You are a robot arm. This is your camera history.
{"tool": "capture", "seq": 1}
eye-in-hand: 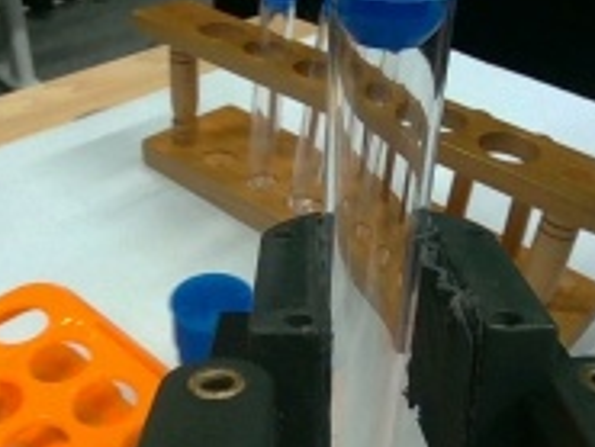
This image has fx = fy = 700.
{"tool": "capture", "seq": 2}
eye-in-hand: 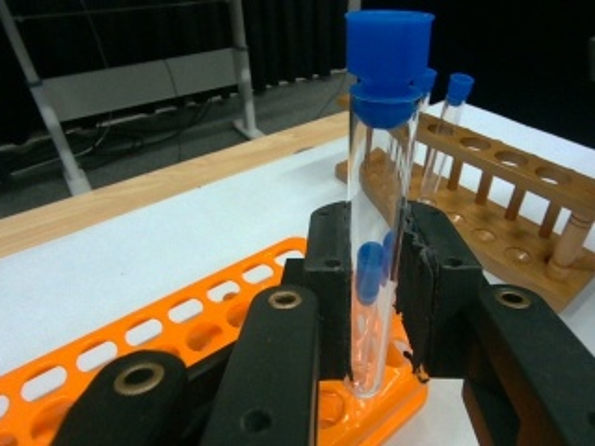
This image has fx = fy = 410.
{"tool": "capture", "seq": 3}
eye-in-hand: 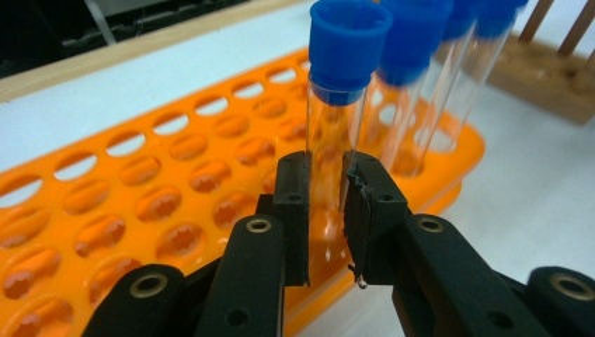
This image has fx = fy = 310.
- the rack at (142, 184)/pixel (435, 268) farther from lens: rack at (142, 184)
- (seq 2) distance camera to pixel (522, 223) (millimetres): 320
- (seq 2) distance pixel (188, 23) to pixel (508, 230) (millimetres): 2000
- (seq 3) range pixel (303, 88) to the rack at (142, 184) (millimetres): 96
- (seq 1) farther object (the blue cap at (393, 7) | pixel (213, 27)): pixel (213, 27)
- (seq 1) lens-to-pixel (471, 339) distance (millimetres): 75
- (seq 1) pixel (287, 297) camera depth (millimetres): 80
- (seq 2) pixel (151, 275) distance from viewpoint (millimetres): 315
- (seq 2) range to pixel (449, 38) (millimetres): 1130
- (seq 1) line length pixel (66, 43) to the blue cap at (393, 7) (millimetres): 2191
